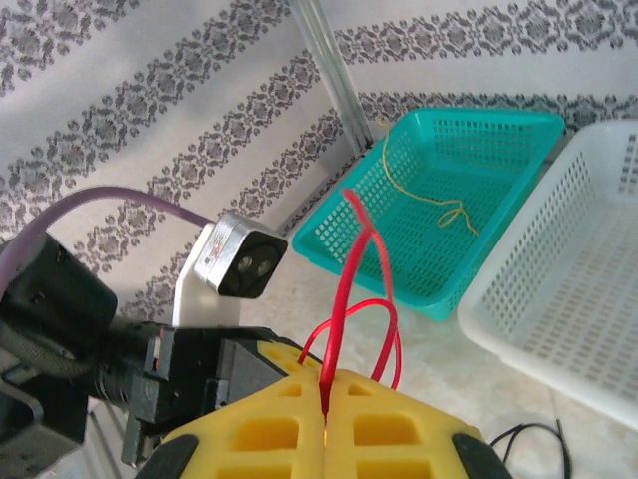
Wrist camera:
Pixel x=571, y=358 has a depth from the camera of 41.7 centimetres.
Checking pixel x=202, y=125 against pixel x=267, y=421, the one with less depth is pixel x=267, y=421.
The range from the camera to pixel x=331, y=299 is 62.4 centimetres.
